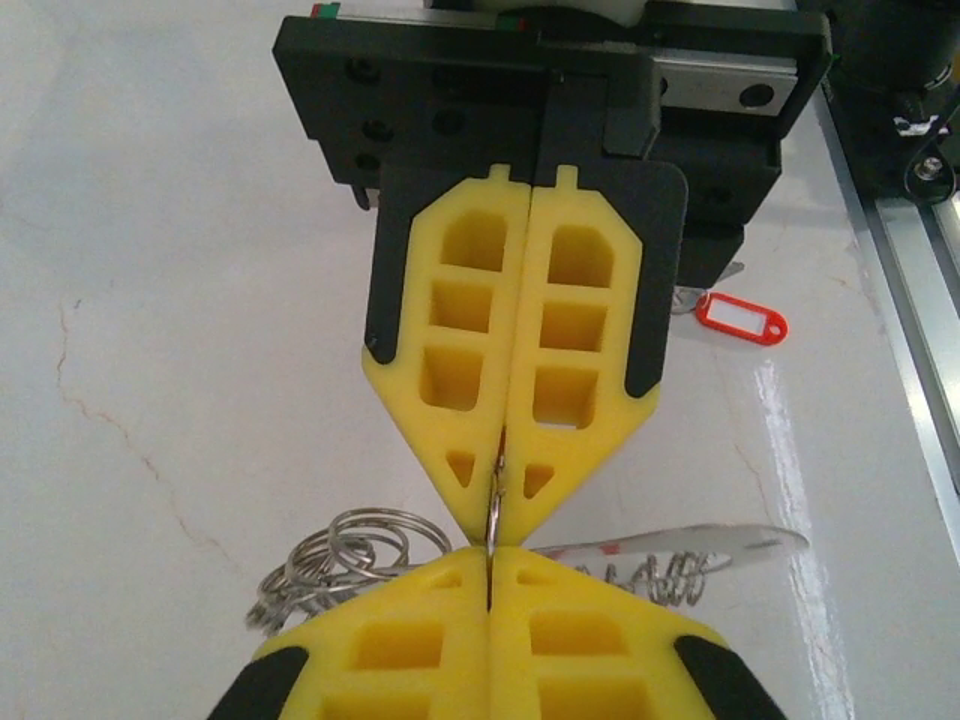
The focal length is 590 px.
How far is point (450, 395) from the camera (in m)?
0.11
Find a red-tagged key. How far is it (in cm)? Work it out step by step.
Location: (725, 314)
Endpoints: (697, 304), (787, 334)
Size in the image = √((787 - 697)² + (334 - 304)²) = 95 px
Actual size ≈ 4.8 cm
Distance from the camera = focal length × actual size / size in the image = 590 × 4.8 / 95 = 29.8 cm
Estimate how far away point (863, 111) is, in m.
0.36
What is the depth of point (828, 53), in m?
0.11
